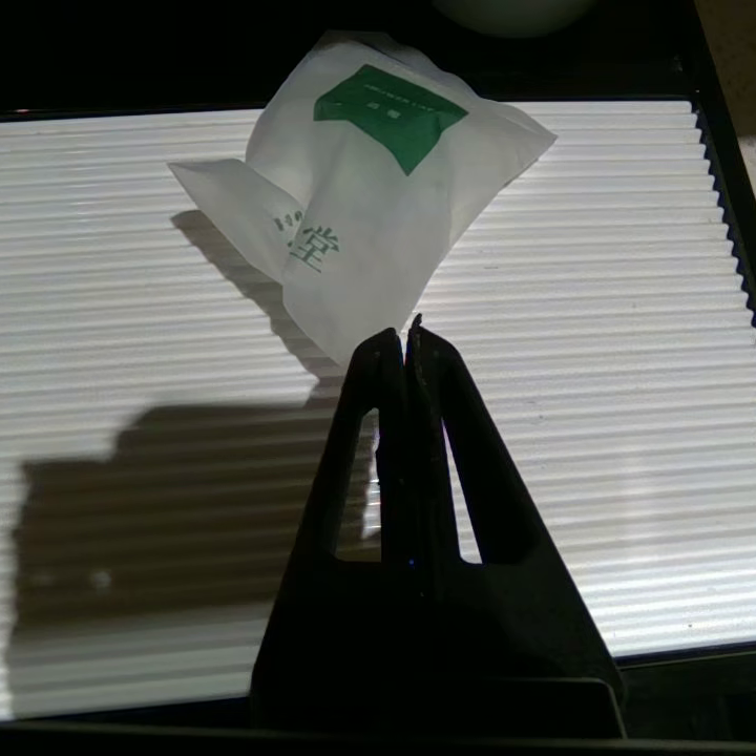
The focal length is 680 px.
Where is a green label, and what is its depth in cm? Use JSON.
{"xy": [395, 108], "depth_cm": 15.4}
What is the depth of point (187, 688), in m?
0.141
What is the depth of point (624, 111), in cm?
19.9
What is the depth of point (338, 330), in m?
0.142
